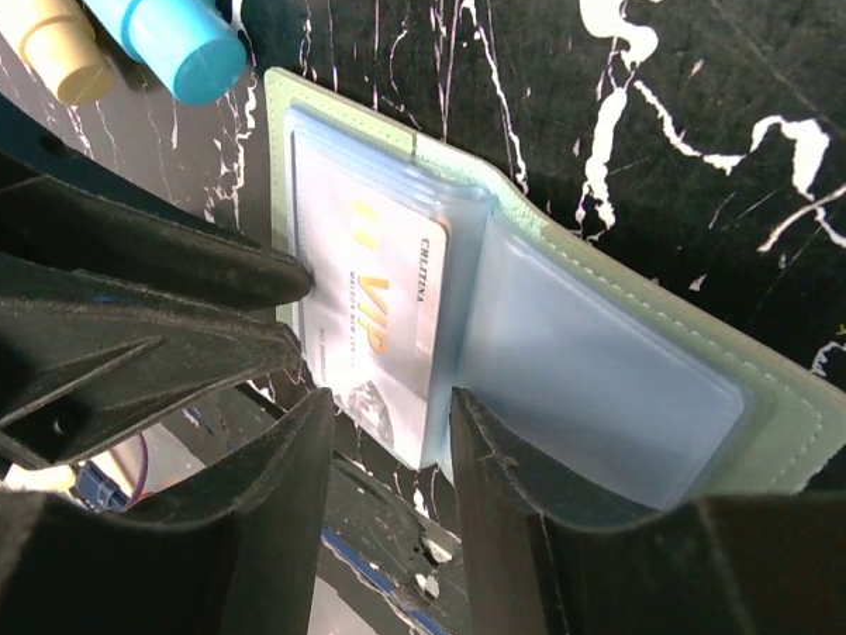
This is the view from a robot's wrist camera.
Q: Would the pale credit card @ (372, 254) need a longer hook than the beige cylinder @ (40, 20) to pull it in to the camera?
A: no
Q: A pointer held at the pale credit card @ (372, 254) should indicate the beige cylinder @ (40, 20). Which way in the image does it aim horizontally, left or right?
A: left
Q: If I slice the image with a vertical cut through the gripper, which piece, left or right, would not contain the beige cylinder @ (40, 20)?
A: right
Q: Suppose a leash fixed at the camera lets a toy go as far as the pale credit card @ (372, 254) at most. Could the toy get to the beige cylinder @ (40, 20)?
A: no
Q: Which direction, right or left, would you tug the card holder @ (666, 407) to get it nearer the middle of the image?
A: left
